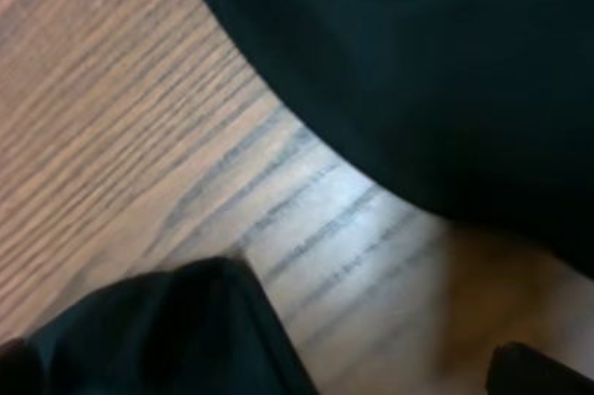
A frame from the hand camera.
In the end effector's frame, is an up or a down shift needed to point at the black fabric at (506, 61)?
up
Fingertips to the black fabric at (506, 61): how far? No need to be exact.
83 mm
